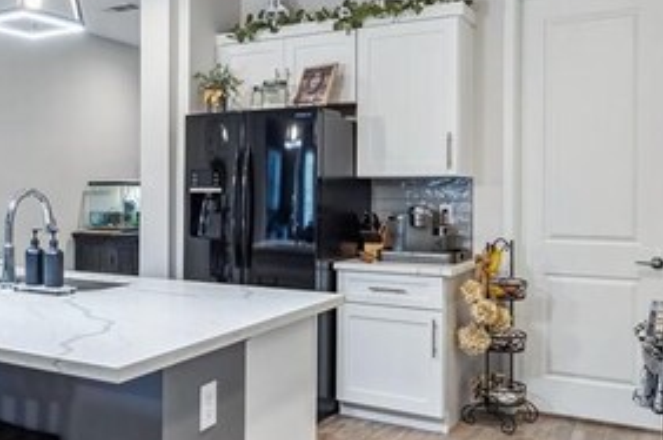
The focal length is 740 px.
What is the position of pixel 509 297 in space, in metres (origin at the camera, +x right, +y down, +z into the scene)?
(0.93, 0.42, 4.21)

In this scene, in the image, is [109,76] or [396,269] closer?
[396,269]

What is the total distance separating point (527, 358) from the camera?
174 inches

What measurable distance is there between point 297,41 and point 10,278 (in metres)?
2.45

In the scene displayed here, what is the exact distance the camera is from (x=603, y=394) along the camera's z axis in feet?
14.1

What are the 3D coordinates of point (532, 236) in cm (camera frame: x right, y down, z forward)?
(110, 9, 440)

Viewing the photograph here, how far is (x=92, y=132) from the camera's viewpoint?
6241 mm

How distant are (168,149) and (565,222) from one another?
2.35 m

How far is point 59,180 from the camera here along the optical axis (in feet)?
19.2

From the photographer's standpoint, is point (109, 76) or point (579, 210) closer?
point (579, 210)

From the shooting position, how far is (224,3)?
486cm

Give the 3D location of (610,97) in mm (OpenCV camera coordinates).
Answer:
(1451, -659, 4216)

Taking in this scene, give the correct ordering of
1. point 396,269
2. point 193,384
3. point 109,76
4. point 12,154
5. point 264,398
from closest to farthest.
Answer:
point 193,384 < point 264,398 < point 396,269 < point 12,154 < point 109,76

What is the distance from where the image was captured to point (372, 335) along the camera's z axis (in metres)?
4.17

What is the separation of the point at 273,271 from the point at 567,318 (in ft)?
5.35

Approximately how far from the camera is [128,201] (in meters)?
6.02

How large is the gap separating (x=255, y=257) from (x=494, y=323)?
1335 mm

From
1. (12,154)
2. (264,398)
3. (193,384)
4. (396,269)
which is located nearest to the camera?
(193,384)

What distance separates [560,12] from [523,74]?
1.23ft

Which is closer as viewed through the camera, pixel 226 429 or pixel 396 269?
pixel 226 429

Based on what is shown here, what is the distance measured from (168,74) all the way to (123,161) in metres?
2.43

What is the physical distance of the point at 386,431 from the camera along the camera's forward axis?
13.3ft

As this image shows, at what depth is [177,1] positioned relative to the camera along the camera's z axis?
450cm
